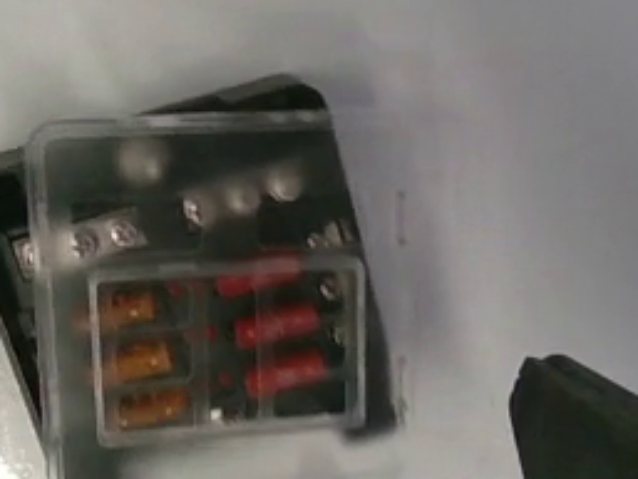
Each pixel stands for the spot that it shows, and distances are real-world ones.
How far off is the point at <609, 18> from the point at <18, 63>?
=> I'd say 5.9 inches.
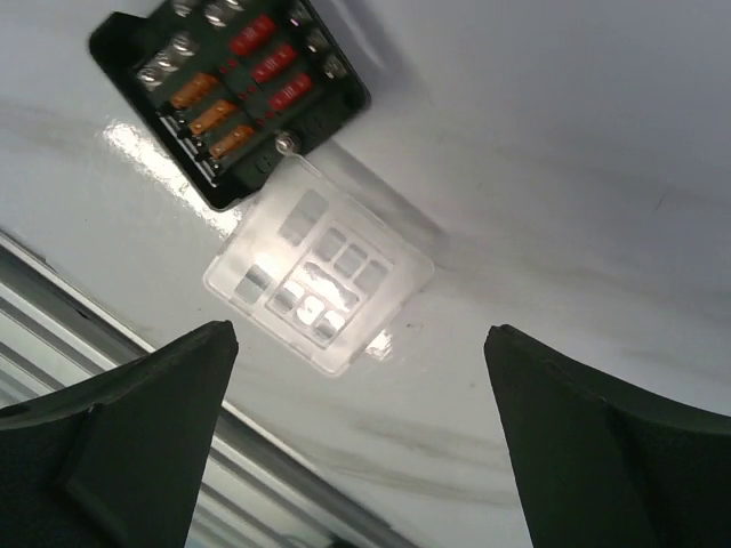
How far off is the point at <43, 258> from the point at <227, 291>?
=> I'd say 4.5 inches.
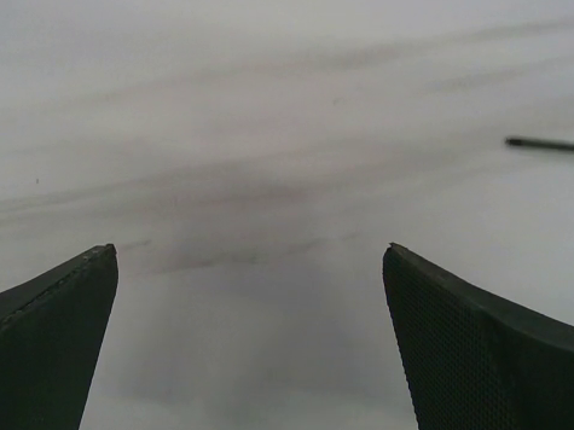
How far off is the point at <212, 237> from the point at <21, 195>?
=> I'd say 3.9 inches.
